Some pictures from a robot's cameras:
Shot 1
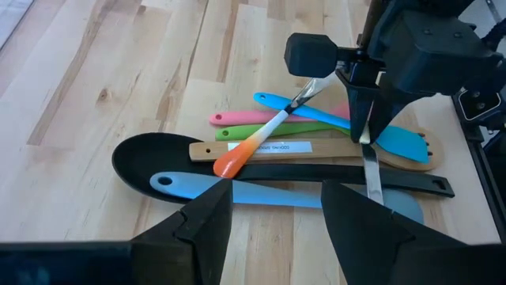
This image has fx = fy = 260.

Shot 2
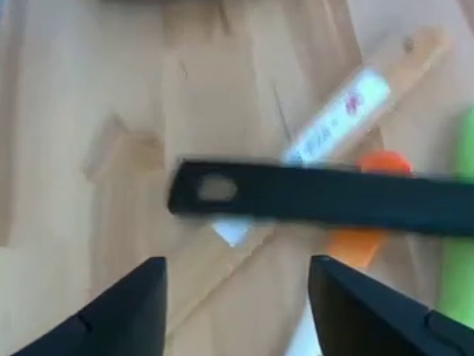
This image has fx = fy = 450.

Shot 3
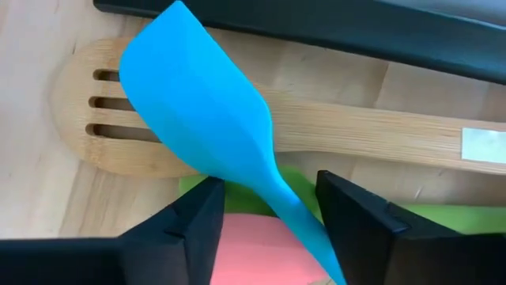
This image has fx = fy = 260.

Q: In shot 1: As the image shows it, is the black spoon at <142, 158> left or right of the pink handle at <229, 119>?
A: Left.
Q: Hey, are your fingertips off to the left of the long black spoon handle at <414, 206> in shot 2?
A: Yes.
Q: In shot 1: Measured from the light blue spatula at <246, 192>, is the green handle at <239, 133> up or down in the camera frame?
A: Up.
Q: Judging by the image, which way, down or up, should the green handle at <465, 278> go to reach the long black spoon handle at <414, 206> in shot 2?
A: Up.
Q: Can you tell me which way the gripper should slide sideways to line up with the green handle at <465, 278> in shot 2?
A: Right.
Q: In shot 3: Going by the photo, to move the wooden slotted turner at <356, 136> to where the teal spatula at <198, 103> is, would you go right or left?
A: Left.
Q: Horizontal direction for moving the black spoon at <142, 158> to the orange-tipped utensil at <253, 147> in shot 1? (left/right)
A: Right.
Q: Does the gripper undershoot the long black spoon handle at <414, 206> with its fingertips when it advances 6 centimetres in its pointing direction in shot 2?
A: No.
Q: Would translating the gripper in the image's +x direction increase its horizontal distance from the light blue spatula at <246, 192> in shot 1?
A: Yes.
